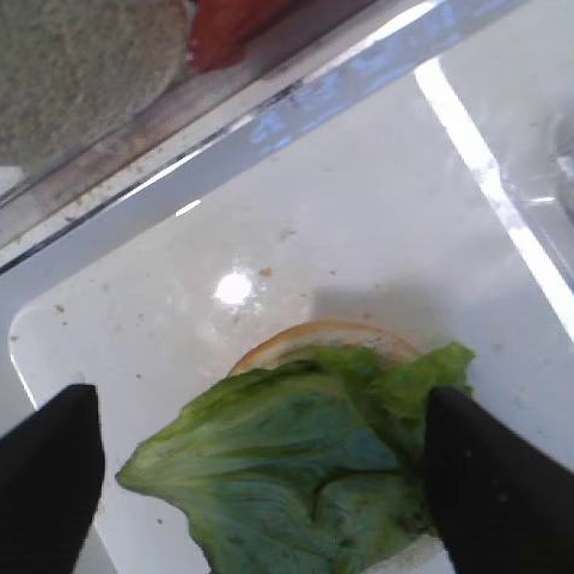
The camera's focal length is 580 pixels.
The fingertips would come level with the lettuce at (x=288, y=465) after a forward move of 36 mm.
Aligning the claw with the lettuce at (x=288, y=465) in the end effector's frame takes 7 mm to the right and 39 mm down.
